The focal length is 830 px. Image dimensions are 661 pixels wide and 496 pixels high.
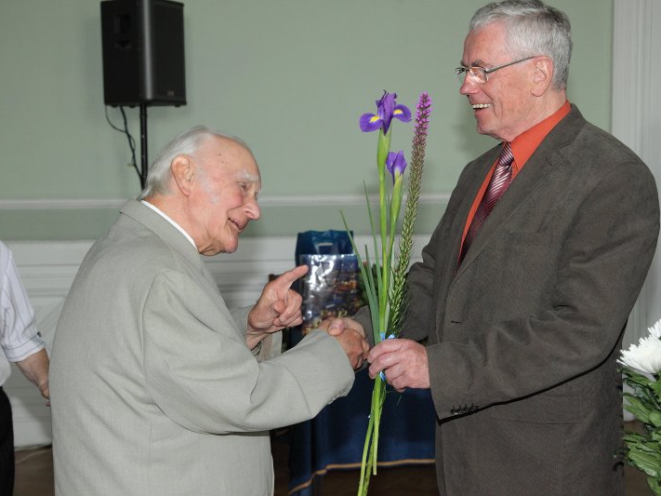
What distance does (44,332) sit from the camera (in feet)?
15.4

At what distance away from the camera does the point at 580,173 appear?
1846mm

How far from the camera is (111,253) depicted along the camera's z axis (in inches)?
66.5

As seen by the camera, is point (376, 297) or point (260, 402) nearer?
point (260, 402)

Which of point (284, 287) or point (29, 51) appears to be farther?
point (29, 51)

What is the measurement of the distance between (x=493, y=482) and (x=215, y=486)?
66 cm

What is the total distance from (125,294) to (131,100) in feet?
9.24

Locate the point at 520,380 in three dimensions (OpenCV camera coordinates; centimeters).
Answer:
(41, 29, 180)

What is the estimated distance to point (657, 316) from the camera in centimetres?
485

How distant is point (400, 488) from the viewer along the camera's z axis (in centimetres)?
395

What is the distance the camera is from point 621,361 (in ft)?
4.95

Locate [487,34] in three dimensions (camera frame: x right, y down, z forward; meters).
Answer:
(0.38, -0.52, 2.02)

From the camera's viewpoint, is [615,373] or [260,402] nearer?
[260,402]

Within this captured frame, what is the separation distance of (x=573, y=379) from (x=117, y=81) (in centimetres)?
312

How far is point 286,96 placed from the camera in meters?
4.74

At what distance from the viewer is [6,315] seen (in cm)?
251

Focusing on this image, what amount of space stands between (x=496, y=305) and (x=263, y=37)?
3188 mm

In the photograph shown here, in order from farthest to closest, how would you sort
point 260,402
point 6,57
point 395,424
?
point 6,57 > point 395,424 > point 260,402

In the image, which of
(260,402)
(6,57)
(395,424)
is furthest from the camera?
(6,57)

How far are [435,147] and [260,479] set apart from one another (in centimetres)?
333

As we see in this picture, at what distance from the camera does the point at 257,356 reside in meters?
2.26

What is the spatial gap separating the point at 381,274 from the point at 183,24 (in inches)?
109

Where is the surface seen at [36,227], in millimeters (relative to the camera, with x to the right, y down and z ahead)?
(-1670, -116, 4704)
